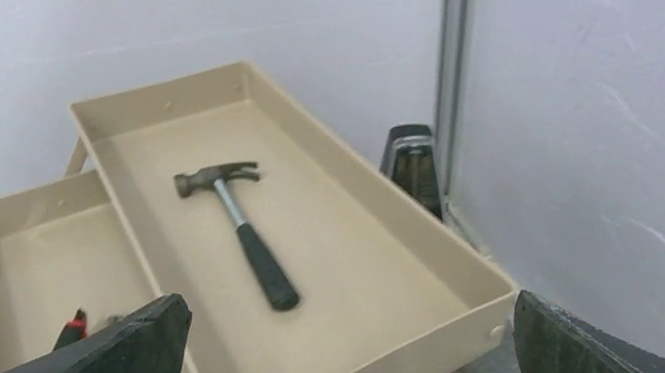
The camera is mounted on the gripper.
how far ahead of the gripper tips is the handle at pixel [281, 294] along its axis
=> Roughly 10.8 centimeters.
Compute the distance between the fingertips and the hammer.
=> About 31.5 centimeters straight-line.
Is the handle at pixel [281, 294] left or right of the robot hand?
=> Left for the handle at pixel [281, 294].
